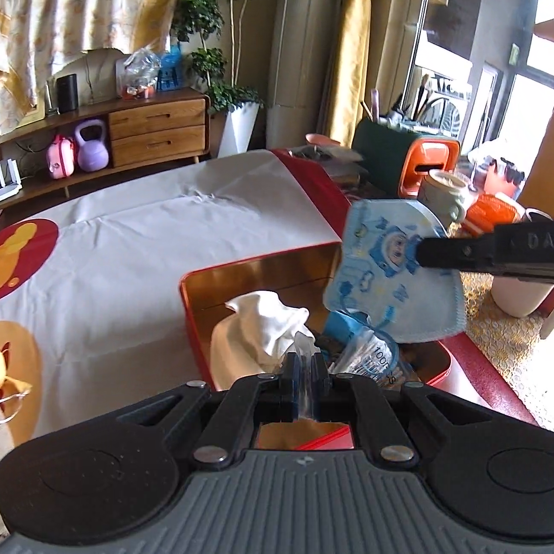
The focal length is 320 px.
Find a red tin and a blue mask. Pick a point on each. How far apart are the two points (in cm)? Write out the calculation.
Red tin: at (260, 272), depth ≈ 31.5 cm
Blue mask: at (389, 272), depth ≈ 18.8 cm
Gap in the image plane ≈ 9.5 cm
Depth gap = 31.5 − 18.8 = 12.7 cm
Distance = √(gap in the image plane² + depth gap²) = √(9.5² + 12.7²) = 15.9 cm
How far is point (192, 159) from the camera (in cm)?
157.9
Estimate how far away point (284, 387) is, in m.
0.098
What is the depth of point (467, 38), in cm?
152.7
